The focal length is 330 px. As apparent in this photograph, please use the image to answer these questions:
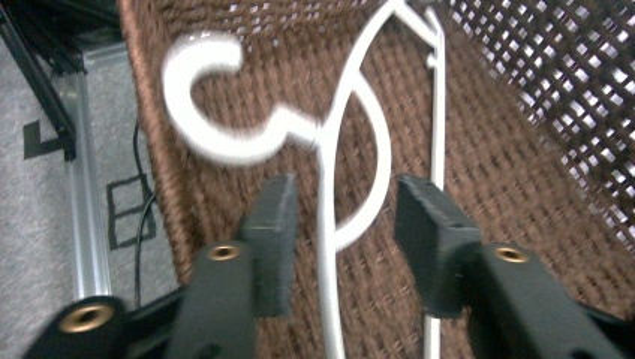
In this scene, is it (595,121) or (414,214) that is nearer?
(414,214)

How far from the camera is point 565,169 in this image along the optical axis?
0.823 ft

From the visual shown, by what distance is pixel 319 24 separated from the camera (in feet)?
0.987

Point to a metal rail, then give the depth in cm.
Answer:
(81, 186), 102.1 cm

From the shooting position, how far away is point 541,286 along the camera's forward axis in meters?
0.059

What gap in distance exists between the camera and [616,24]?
0.195 m

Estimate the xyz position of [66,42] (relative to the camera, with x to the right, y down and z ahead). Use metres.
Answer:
(-0.892, -0.488, 1.145)

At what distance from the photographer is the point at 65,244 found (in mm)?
951

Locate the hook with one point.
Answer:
[180,97]

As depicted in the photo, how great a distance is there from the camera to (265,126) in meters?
0.259

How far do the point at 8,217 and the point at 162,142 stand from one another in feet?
4.024

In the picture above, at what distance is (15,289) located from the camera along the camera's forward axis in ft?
2.959

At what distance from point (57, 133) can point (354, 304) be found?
1247 mm

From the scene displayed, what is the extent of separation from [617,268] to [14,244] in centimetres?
132.0

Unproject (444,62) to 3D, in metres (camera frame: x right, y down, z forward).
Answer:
(0.110, -0.103, 0.282)

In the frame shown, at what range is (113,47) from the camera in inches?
48.57

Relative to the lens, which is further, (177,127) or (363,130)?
(363,130)

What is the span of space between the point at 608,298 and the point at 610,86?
14.2cm

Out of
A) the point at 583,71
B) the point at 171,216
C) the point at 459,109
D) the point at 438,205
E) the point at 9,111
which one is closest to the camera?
the point at 438,205
